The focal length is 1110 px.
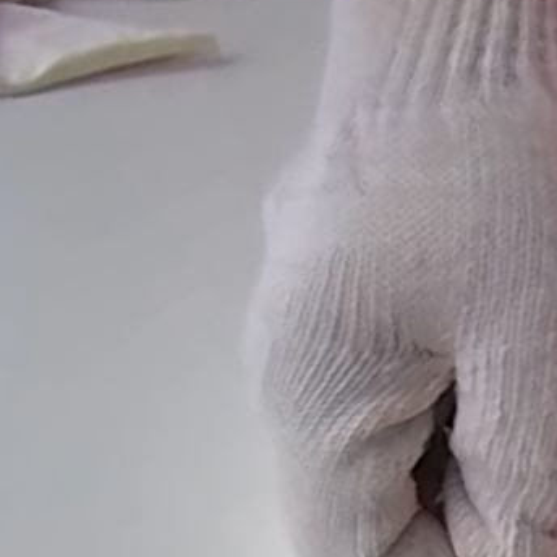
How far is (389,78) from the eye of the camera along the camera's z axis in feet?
0.661

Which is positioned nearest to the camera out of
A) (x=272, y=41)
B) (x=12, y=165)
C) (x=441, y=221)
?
(x=441, y=221)

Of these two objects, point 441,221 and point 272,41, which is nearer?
point 441,221

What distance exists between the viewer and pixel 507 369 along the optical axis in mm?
190

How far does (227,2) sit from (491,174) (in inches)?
10.86

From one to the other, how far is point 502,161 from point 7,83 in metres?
0.238

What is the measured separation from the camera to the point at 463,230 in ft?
0.618

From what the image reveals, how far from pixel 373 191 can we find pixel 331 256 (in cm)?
1.4

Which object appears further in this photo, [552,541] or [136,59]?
[136,59]

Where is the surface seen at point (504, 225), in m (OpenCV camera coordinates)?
(0.038, -0.009, 0.187)

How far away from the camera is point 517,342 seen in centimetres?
18.9

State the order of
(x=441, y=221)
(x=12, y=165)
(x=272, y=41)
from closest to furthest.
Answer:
(x=441, y=221), (x=12, y=165), (x=272, y=41)

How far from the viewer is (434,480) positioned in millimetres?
210

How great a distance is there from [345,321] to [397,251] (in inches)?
0.59

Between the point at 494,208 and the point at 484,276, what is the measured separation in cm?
1.2

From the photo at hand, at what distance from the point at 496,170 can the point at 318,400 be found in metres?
0.050

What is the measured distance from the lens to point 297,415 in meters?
0.196

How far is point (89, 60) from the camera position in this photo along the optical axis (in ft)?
1.275

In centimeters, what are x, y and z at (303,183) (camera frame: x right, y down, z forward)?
(0.5, -1.8, 20.6)

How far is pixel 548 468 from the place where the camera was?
193 mm

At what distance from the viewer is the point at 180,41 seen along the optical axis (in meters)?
0.399

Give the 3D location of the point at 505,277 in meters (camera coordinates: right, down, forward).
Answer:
(0.038, 0.000, 0.187)
